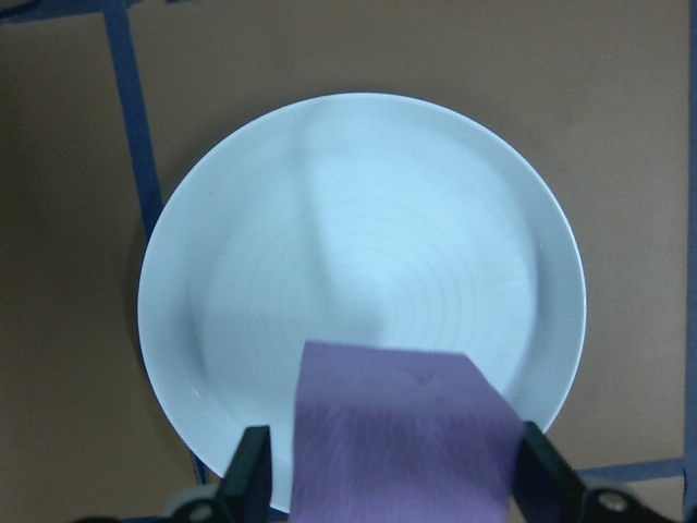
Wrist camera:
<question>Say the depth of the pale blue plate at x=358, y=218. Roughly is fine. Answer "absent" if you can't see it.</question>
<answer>~23 cm.</answer>
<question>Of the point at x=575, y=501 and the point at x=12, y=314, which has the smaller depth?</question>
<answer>The point at x=575, y=501.</answer>
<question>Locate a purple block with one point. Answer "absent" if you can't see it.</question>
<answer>x=403, y=426</answer>
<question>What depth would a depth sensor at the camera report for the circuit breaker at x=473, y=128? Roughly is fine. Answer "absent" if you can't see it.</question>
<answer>absent</answer>
